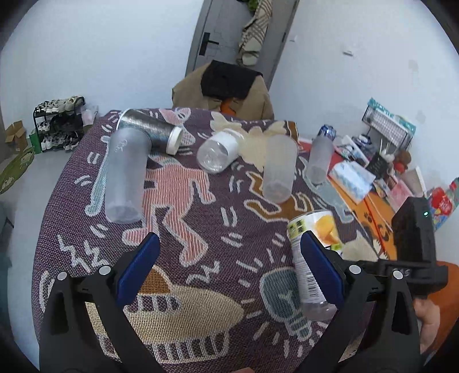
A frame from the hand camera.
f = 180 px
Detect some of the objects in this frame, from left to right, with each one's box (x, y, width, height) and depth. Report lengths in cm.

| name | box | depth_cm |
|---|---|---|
| frosted plastic cup | [105, 128, 46, 96] | 24.8 |
| clear jar with label | [197, 129, 47, 45] | 33.4 |
| frosted plastic cup | [262, 135, 36, 68] | 37.9 |
| clear jar with label | [292, 240, 45, 81] | 13.9 |
| frosted plastic cup | [306, 136, 28, 49] | 46.3 |
| blue drink can | [318, 125, 18, 16] | 53.4 |

